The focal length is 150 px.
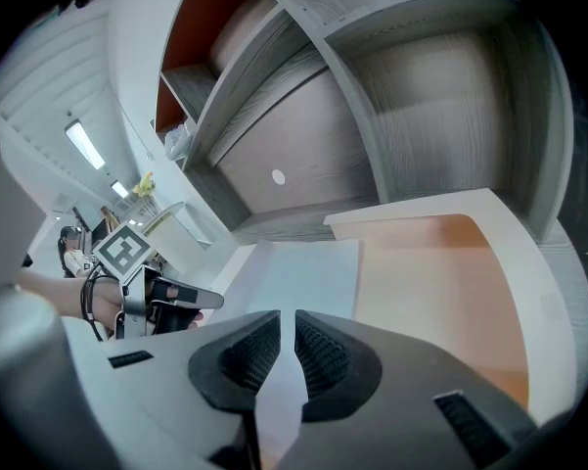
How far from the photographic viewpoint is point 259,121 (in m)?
0.33

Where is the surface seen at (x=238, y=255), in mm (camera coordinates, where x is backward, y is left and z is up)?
(-392, 156, -56)

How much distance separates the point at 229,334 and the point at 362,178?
0.35 metres

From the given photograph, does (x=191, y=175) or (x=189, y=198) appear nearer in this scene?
(x=191, y=175)

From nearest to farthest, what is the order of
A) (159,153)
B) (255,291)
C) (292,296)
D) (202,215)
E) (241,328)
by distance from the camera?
(241,328)
(292,296)
(255,291)
(159,153)
(202,215)

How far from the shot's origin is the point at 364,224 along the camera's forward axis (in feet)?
0.67

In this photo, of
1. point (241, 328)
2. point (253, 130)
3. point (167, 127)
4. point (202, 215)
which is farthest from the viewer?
point (202, 215)

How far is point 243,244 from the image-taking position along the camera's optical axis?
460mm

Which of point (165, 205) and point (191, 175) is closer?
point (191, 175)

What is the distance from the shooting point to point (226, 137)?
39.9 centimetres

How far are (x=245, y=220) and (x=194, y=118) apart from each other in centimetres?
46.6

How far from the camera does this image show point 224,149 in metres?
0.45

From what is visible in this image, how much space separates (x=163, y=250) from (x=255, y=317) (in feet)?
4.15

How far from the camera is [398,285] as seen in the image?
14.9 cm

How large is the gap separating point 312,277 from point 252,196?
0.47 meters

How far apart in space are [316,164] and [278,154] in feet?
0.38

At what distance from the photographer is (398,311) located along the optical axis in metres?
0.13

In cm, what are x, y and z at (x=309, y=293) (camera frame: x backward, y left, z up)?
(-20.6, -2.3, -8.5)

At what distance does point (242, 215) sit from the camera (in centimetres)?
67.0

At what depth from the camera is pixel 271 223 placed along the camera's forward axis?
0.48 metres

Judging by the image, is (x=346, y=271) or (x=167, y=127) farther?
(x=167, y=127)

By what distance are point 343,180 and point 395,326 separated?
0.31 m

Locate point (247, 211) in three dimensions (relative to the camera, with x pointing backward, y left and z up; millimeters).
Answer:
(-684, 226, 117)
